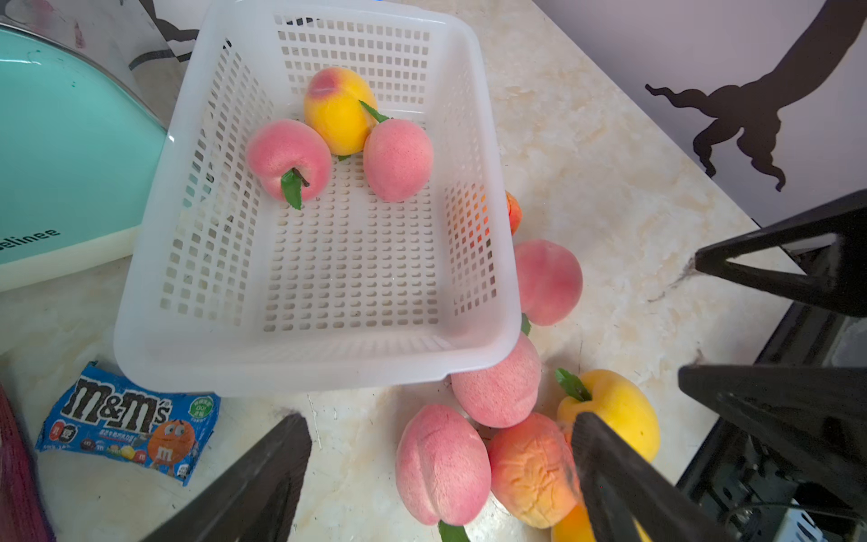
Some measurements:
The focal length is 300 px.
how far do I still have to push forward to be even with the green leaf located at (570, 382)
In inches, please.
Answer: approximately 5.8 inches
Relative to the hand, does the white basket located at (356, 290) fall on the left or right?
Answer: left
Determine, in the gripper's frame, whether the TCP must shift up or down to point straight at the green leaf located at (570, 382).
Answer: down
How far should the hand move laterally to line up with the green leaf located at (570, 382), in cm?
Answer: 12.9 centimeters right
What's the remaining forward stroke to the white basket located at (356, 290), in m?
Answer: approximately 0.203 meters
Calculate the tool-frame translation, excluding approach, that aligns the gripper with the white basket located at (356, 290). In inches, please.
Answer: 3.2 inches left, then 3.1 inches down
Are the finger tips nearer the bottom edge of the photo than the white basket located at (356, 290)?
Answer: yes
